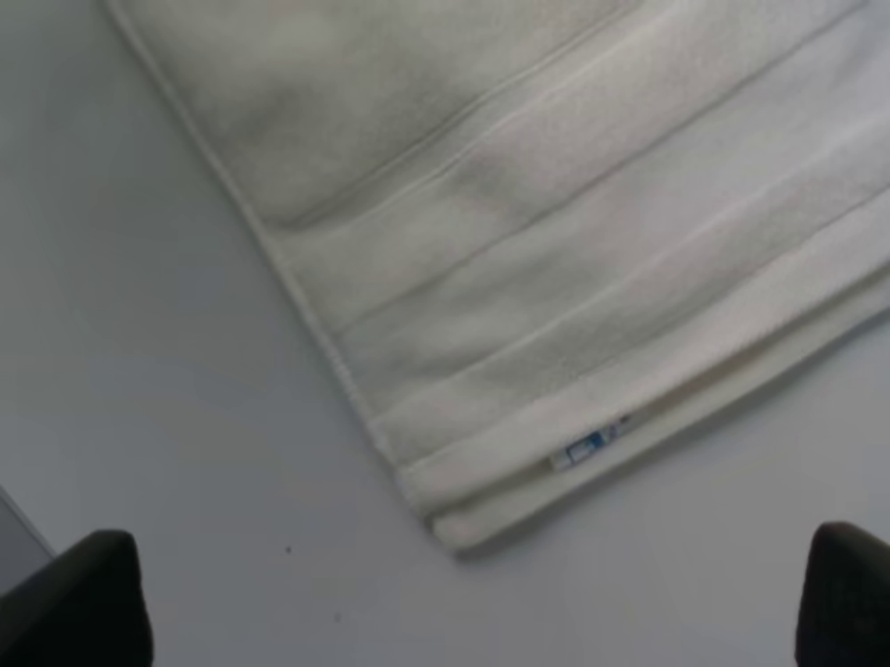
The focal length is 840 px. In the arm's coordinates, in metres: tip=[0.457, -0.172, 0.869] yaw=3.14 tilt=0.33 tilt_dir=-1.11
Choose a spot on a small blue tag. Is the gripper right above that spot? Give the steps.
Small blue tag: pixel (583, 448)
Going straight down, the gripper lands at: (527, 392)
Offset right in the image ≈ 0.017 m
Offset up in the image ≈ -0.017 m
Image right, in the arm's axes = (cos(yaw), sin(yaw)) = (cos(3.14), sin(3.14)) = (-1.000, 0.002)
Image up, in the arm's axes = (-sin(yaw), cos(yaw)) = (-0.002, -1.000)
Move = offset right × image right + offset up × image up = 0.017 × (-1.000, 0.002) + (-0.017) × (-0.002, -1.000) = (-0.017, 0.017) m
New position = tip + move = (0.457, -0.172) + (-0.017, 0.017) = (0.440, -0.155) m
Distance to move = √((-0.017)² + 0.017²) = 0.024 m
Lined up (within 0.02 m)? 0.024 ≥ 0.02, so no
